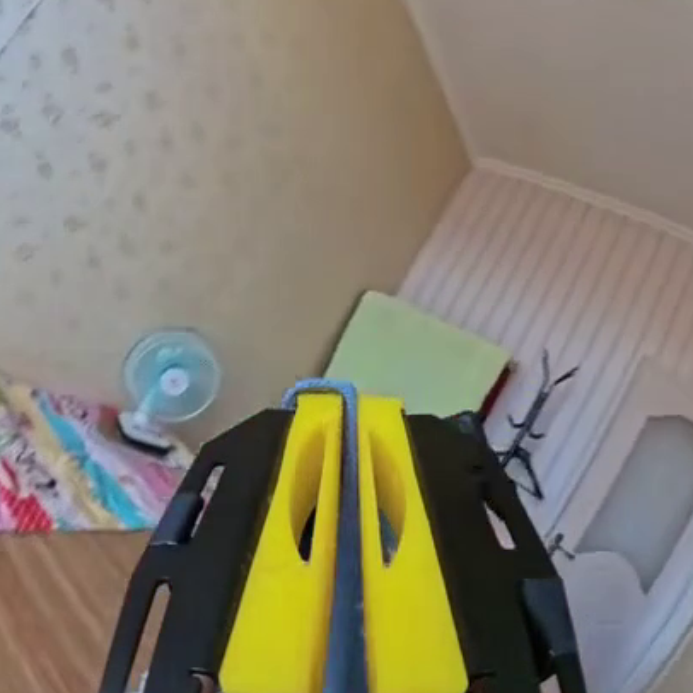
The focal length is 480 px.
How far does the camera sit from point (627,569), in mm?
2176mm
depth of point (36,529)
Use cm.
89.2cm
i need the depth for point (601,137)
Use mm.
2489mm
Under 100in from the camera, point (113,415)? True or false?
True
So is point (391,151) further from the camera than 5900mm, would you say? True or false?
False
